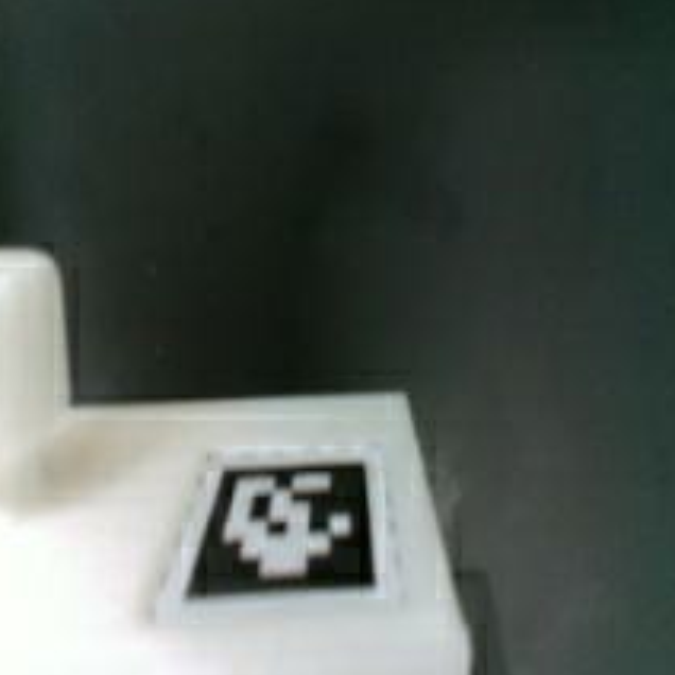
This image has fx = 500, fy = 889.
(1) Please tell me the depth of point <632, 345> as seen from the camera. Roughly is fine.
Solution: Around 13 centimeters.
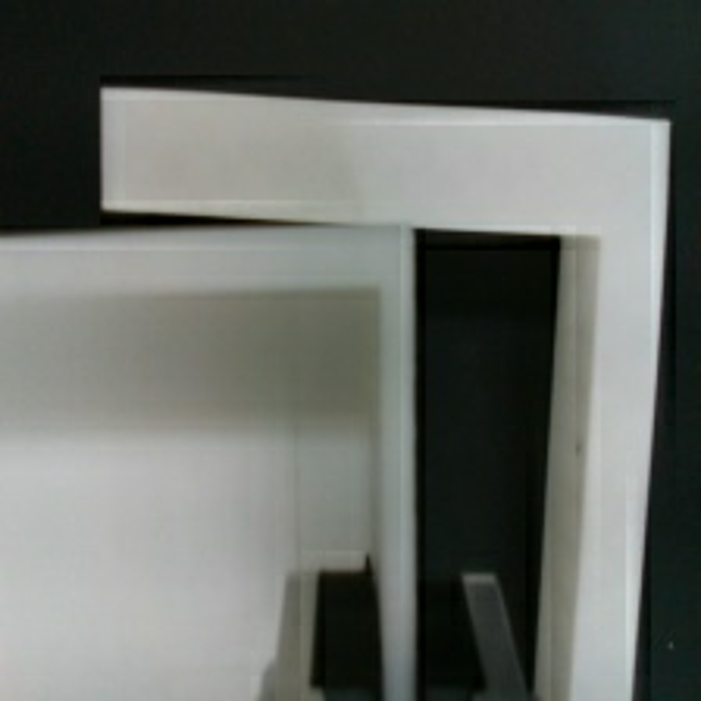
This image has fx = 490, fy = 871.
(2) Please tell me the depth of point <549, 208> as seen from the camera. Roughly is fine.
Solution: Around 15 centimeters.
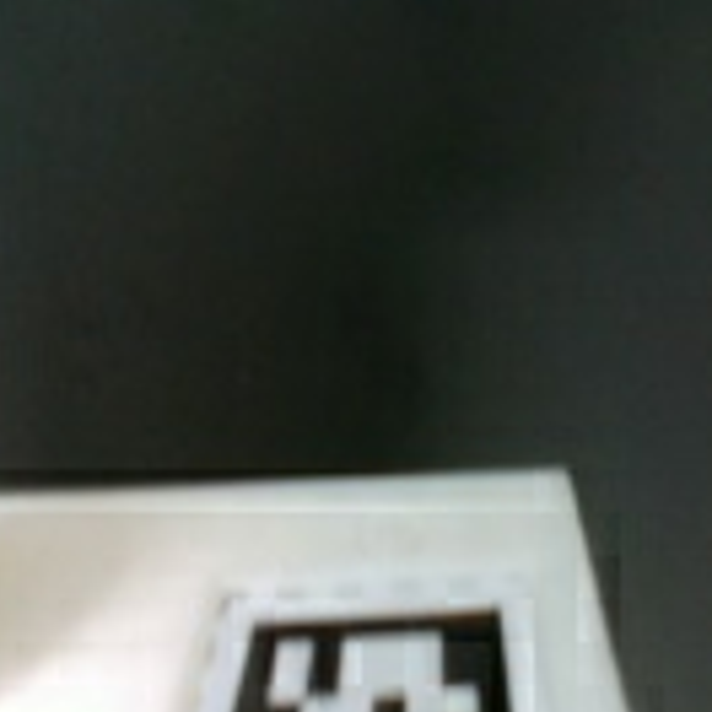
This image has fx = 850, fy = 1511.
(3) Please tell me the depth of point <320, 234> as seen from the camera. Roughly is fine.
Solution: Around 12 centimeters.
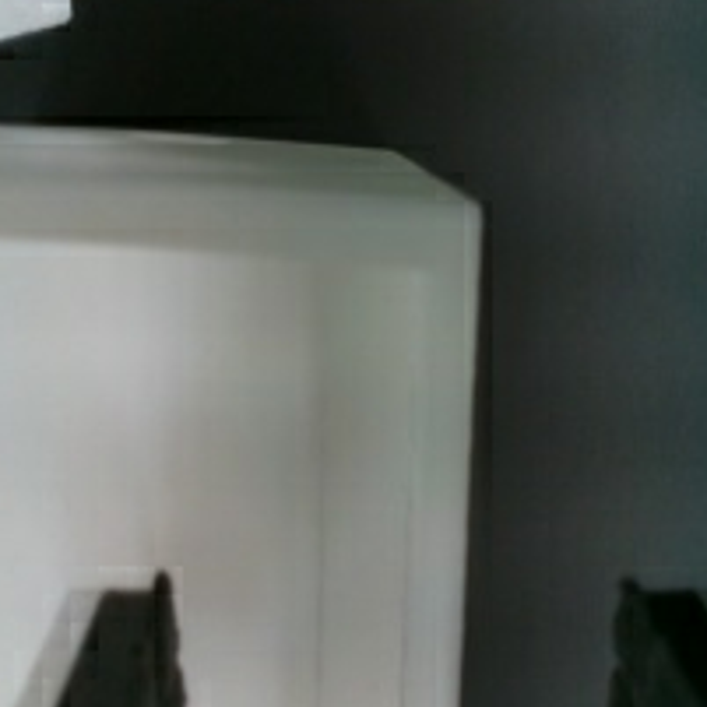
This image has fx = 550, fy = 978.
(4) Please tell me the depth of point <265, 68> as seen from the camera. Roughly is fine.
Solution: Around 17 centimeters.
